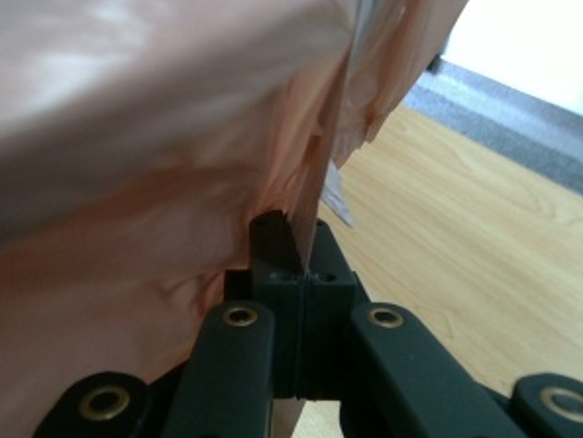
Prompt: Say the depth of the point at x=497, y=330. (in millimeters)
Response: 310 millimeters

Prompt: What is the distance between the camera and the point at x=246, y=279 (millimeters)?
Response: 88 millimeters

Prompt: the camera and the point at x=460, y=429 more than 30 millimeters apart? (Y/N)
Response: Y

